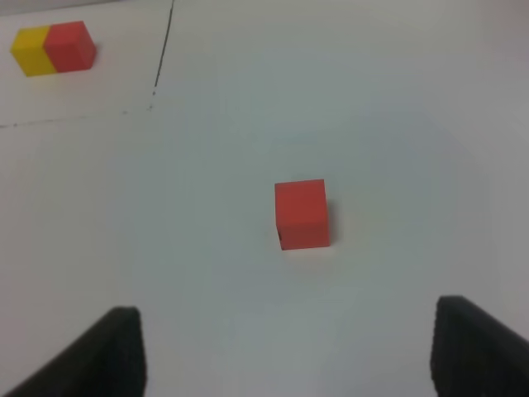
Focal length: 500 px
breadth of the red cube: 39 millimeters
